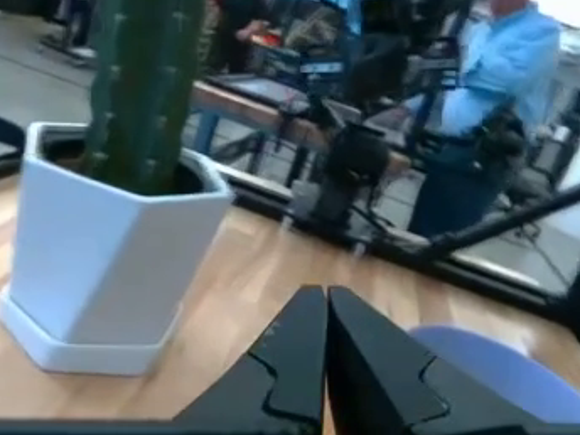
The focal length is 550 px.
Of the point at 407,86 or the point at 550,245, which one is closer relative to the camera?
the point at 407,86

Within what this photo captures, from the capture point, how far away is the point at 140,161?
1.114 feet

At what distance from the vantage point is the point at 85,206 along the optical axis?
0.317m

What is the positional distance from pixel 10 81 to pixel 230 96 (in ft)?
11.499

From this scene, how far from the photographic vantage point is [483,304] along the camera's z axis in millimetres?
760

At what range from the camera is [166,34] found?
0.318 metres

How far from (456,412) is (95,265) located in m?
0.301

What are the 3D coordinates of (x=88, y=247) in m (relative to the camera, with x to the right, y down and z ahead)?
(-0.121, 0.018, 0.327)

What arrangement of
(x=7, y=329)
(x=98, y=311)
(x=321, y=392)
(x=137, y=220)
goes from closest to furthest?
(x=321, y=392) → (x=137, y=220) → (x=98, y=311) → (x=7, y=329)

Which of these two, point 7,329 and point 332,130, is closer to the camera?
point 7,329

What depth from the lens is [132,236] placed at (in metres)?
0.321

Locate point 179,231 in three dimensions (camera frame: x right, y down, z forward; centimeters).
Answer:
(-7.1, 0.9, 34.7)

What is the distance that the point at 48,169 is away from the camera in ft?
1.025

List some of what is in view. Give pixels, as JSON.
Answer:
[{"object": "blue shirt", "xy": [508, 46]}]

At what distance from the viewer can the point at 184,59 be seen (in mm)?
334

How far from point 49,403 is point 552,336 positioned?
0.639 metres

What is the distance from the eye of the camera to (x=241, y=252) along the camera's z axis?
652mm

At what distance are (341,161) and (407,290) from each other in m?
0.201
